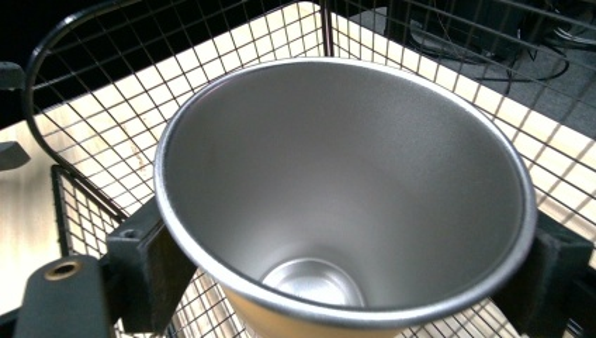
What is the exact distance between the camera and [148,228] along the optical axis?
6.6 centimetres

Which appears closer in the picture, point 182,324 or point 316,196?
point 316,196

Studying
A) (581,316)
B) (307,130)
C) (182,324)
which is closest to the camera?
(581,316)

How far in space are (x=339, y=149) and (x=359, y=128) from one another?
0.49 inches

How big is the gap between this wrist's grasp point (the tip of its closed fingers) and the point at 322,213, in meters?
0.030

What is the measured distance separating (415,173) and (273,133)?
5.0 centimetres

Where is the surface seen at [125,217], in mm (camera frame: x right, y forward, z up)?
(-132, 234, -38)

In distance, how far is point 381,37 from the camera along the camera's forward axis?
39.9 cm

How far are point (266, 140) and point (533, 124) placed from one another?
286 mm

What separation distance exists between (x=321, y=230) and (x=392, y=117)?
66 mm

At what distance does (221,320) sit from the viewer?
0.207 meters

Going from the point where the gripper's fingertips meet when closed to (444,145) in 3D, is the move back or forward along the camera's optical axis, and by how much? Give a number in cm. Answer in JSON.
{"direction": "back", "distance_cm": 2.1}

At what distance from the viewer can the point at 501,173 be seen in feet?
0.244

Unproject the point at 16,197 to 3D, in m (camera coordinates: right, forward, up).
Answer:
(-0.286, 0.309, -0.030)

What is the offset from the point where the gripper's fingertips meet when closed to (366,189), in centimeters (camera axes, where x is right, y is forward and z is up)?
(1.8, 0.9, -0.2)

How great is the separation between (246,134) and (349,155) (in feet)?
0.138

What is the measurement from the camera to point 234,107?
9.2 centimetres

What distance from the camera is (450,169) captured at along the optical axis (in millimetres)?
90

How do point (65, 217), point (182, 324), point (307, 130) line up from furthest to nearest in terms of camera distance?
point (182, 324) > point (65, 217) > point (307, 130)

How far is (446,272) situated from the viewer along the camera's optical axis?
84 millimetres

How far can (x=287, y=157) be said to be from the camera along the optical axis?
11.9cm

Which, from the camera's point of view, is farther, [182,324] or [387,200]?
[182,324]

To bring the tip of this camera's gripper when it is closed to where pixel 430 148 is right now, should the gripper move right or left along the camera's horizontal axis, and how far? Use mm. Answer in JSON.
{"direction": "right", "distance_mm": 33}

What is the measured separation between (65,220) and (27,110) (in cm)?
6.0

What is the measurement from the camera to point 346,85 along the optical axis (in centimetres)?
10.2

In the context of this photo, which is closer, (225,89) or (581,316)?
(581,316)

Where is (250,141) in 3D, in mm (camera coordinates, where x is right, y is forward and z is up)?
(-15, 102, 9)
